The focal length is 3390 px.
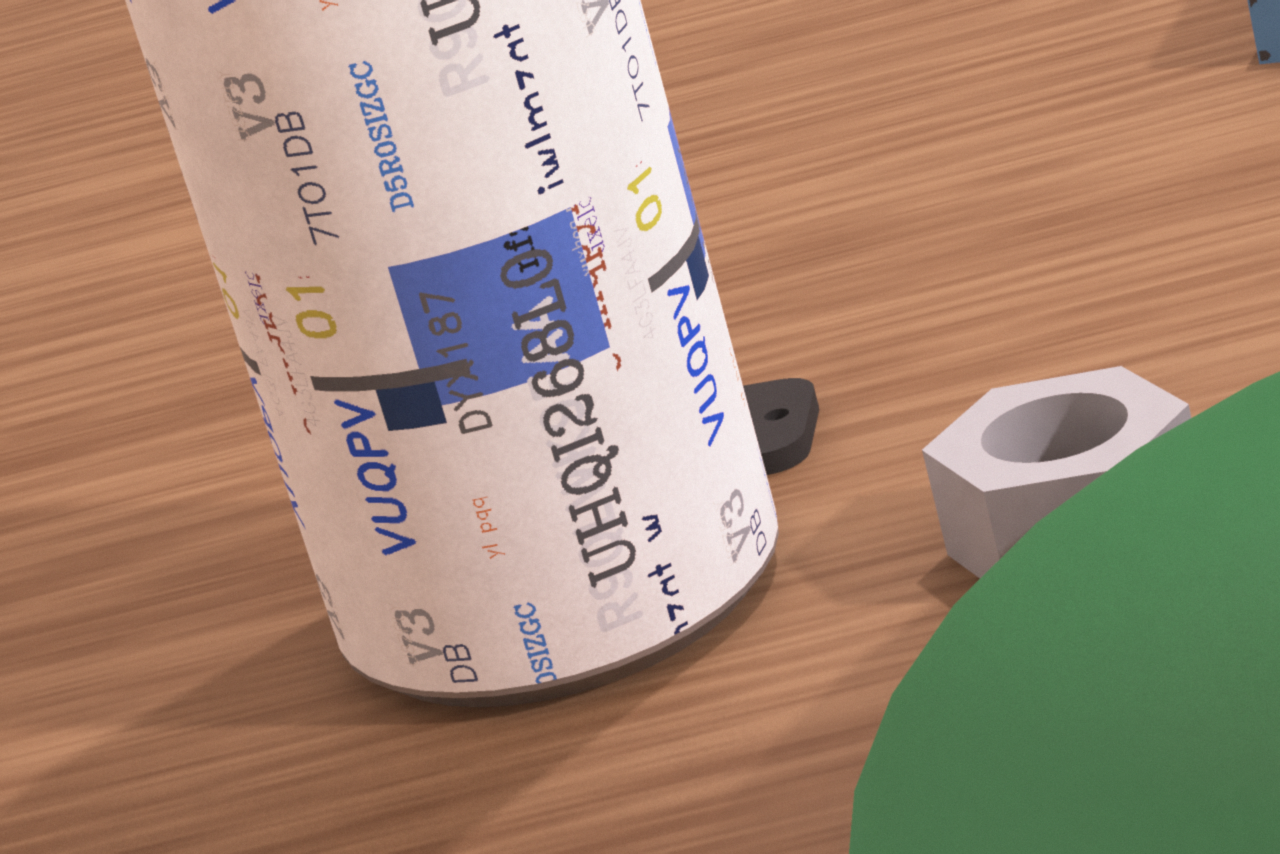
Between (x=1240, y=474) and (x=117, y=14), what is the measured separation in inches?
18.80

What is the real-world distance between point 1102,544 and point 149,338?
0.259 metres

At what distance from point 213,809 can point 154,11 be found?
0.358ft

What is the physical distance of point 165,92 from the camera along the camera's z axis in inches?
17.51

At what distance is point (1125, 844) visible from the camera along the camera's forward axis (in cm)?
37.8

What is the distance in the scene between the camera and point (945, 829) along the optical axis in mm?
377

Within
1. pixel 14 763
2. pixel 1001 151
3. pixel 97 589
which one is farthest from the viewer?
pixel 1001 151

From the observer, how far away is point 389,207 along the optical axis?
433 millimetres

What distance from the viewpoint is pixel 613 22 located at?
17.44 inches

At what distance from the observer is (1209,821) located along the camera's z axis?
0.383 meters

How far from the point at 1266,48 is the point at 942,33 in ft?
0.271

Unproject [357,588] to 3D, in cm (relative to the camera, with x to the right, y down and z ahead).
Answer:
(-3.9, 2.2, 46.7)

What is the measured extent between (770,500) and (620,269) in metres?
0.053

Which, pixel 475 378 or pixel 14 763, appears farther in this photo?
pixel 14 763

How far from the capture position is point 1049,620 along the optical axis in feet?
1.361

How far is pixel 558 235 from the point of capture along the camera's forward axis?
0.440 metres

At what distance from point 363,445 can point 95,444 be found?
0.155 metres

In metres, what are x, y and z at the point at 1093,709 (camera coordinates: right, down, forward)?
(0.054, 0.033, 0.400)

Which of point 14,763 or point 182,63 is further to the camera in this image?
point 14,763

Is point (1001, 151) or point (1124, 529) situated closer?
point (1124, 529)

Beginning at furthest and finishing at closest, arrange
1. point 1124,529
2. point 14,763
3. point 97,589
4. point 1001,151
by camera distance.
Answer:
point 1001,151 > point 97,589 > point 14,763 > point 1124,529

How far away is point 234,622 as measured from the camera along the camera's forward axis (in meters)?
0.515

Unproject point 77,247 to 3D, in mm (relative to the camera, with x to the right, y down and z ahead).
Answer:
(-115, -37, 695)
